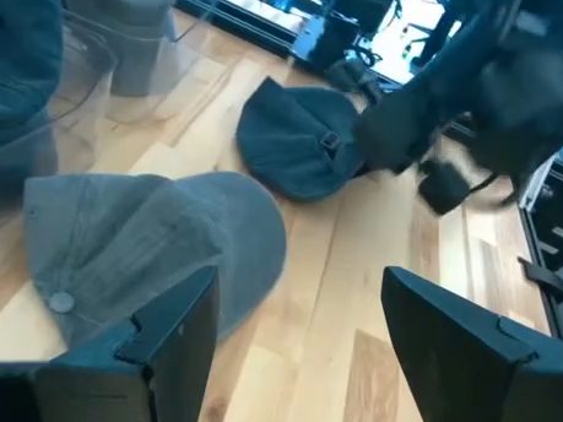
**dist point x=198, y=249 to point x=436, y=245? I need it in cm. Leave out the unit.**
32.1

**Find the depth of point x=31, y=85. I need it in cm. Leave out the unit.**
28.8

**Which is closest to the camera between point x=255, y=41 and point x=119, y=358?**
point x=119, y=358

